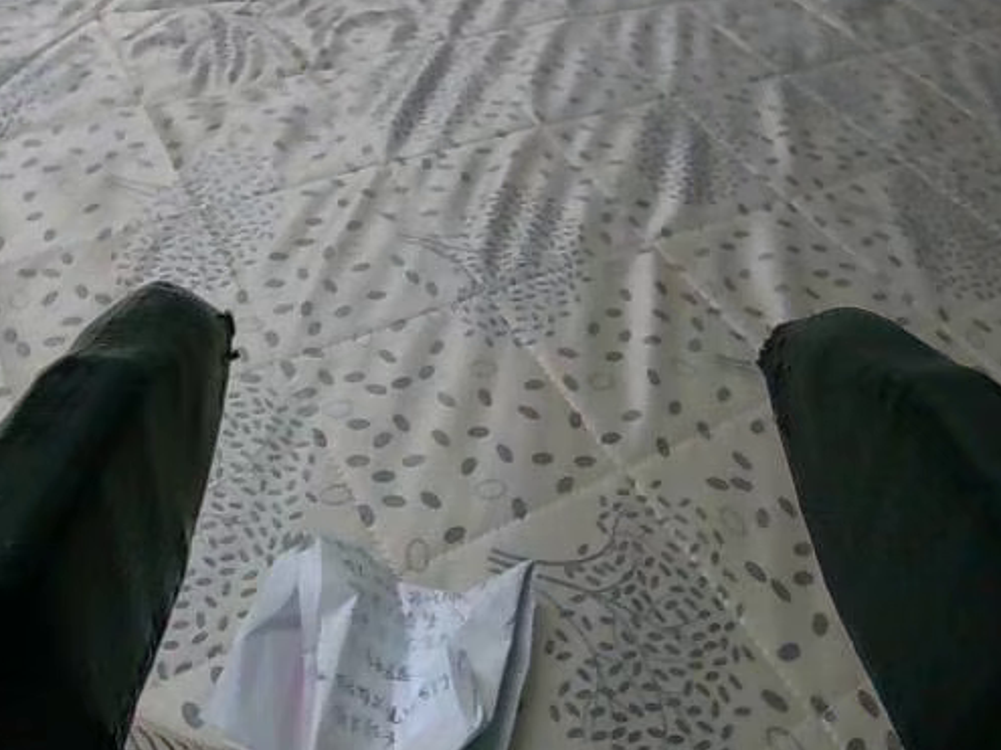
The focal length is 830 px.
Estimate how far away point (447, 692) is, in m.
0.244
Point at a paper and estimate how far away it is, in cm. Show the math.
Position in the image: (365, 680)
Endpoints: (231, 651), (520, 688)
Size in the image = sqrt((520 - 231)^2 + (688 - 651)^2) = 291 px
Actual size ≈ 8.4 cm
Distance = focal length * actual size / size in the image = 830 * 8.4 / 291 = 24.0 cm
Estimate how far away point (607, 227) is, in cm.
40.4
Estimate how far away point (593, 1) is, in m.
0.559
